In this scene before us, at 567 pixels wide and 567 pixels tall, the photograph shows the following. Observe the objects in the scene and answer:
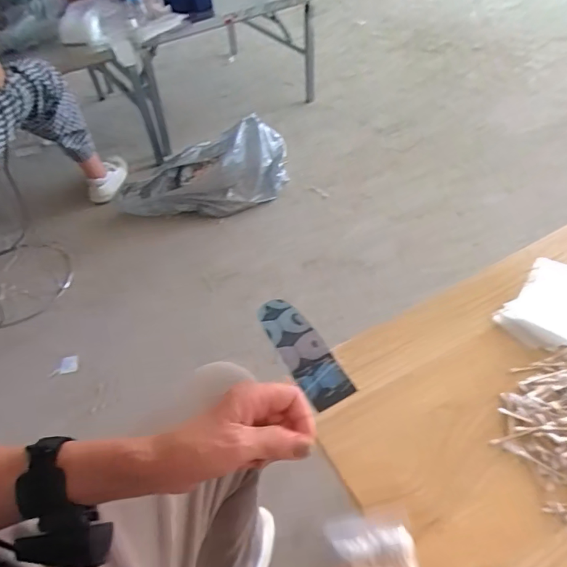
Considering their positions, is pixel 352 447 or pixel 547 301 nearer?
pixel 352 447

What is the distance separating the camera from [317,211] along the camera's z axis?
1.53 metres

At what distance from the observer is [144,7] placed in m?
1.51

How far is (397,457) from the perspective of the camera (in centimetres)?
49.7

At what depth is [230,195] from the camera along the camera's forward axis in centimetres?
154.9

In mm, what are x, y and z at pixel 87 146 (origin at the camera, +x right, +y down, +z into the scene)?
(-652, -455, 1480)

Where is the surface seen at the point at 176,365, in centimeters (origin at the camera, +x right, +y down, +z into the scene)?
(-29.8, 22.7, 123.6)

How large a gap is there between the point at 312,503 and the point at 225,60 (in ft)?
7.49

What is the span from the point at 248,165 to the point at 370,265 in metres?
0.57

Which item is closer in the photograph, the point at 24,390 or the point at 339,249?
the point at 24,390

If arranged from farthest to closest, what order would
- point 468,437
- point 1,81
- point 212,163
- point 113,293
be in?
point 212,163, point 113,293, point 1,81, point 468,437

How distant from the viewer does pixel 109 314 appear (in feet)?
4.24

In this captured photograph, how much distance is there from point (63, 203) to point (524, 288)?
1626mm

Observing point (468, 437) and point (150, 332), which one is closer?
point (468, 437)

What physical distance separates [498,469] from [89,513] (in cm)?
41.2

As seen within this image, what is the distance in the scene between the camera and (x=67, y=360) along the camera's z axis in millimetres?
1173

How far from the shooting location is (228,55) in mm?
2361

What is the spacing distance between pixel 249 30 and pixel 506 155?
1231mm

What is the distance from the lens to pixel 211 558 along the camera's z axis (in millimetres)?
676

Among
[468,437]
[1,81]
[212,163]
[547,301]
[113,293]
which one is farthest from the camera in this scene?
[212,163]

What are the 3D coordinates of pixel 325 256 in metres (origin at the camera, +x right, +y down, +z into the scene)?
(0.129, -0.085, 1.382)

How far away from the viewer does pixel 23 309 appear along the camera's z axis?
1298 millimetres

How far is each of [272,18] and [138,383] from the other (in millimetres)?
1496
